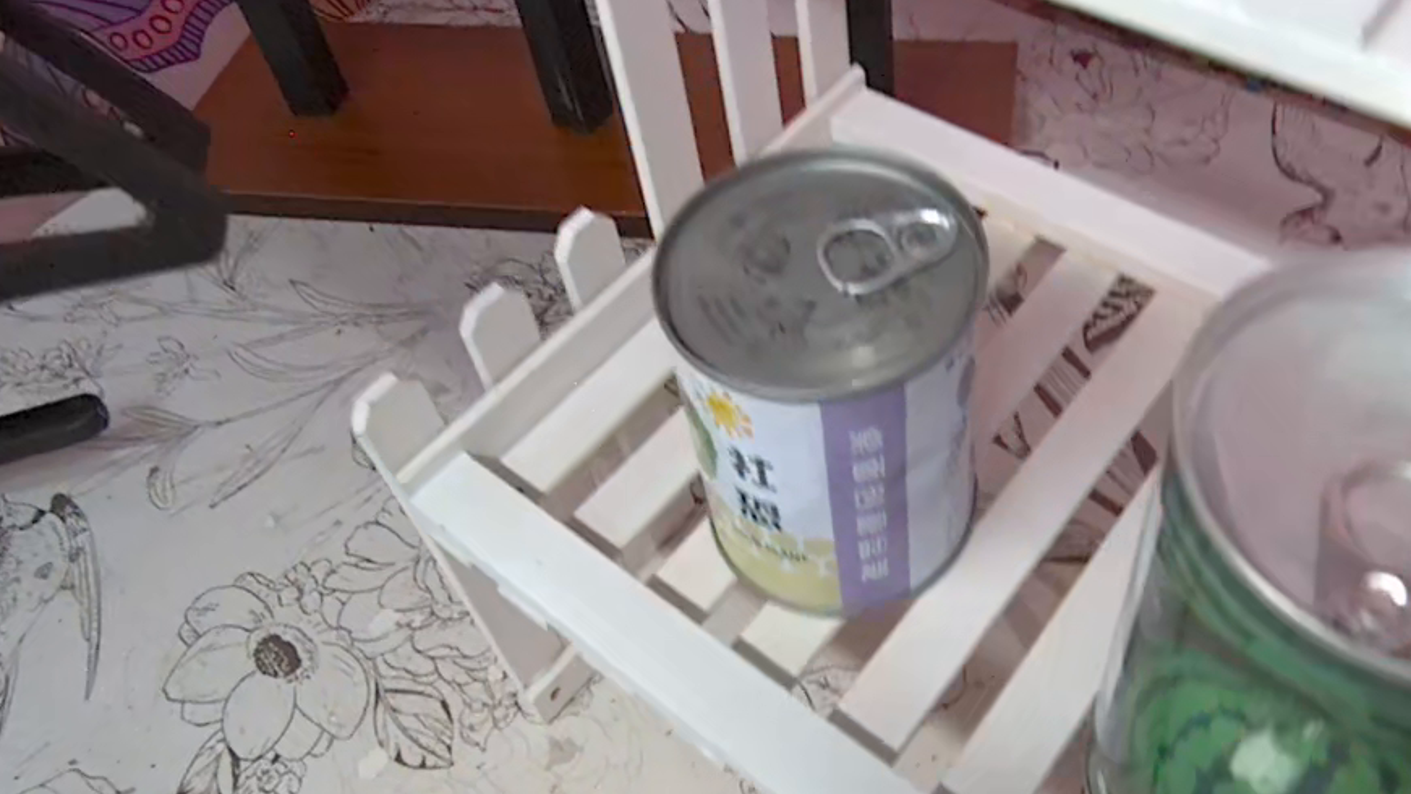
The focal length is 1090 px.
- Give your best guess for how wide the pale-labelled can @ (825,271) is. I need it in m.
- 0.063 metres.
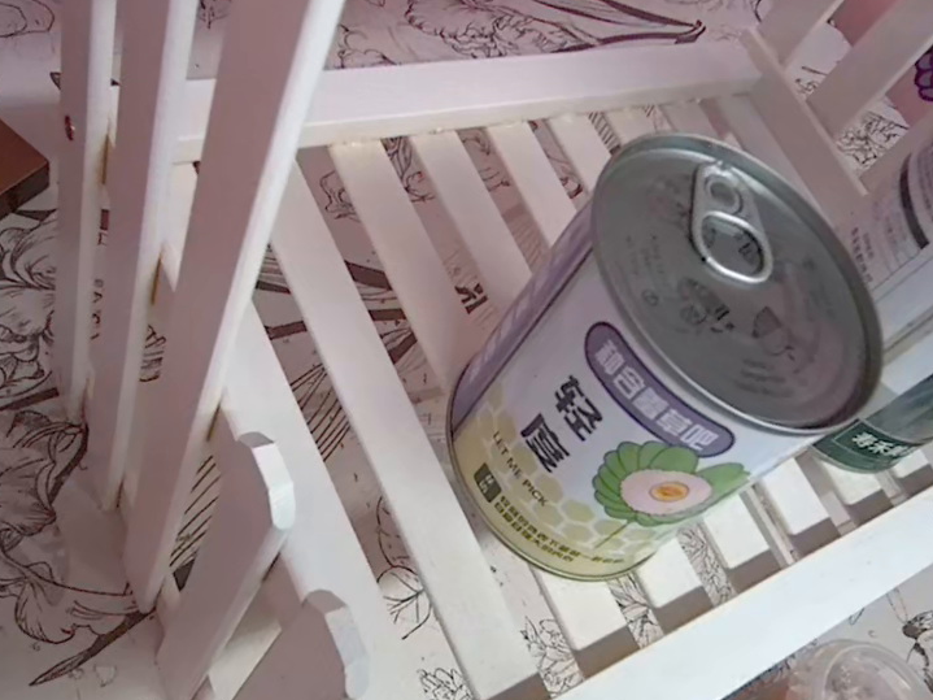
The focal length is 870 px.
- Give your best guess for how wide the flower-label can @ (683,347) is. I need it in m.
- 0.064 metres.
